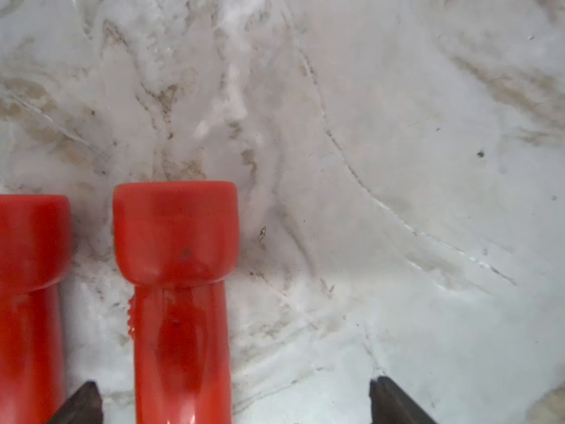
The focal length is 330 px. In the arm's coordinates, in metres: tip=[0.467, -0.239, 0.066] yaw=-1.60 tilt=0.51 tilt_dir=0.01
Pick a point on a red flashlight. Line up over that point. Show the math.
Red flashlight: pixel (179, 311)
Where the gripper would land: (238, 336)
Gap right in the image ≈ -0.020 m
Gap up in the image ≈ 0.018 m
Image right, in the arm's axes = (cos(yaw), sin(yaw)) = (cos(-1.60), sin(-1.60)) = (-0.029, -1.000)
Image up, in the arm's axes = (-sin(yaw), cos(yaw)) = (1.000, -0.029)
Move = gap right × image right + gap up × image up = -0.020 × (-0.029, -1.000) + 0.018 × (1.000, -0.029) = (0.019, 0.019) m
Goal = tip + move = (0.467, -0.239) + (0.019, 0.019) = (0.486, -0.220) m
Length of the move = √(0.019² + 0.019²) = 0.027 m
Lined up already (within 0.02 m)? 0.027 ≥ 0.02, so no
